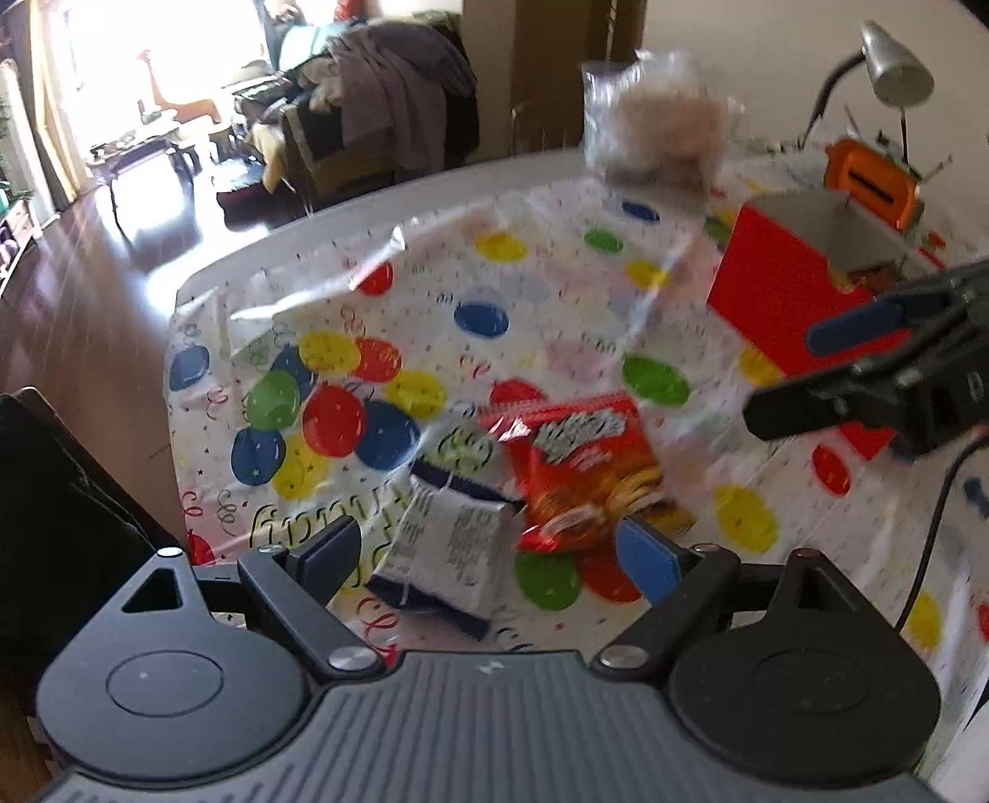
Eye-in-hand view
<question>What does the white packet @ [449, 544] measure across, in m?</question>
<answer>0.062 meters</answer>
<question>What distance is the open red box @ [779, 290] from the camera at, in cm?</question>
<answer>30.5 centimeters</answer>
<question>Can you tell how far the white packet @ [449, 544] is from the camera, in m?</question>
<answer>0.227 meters</answer>
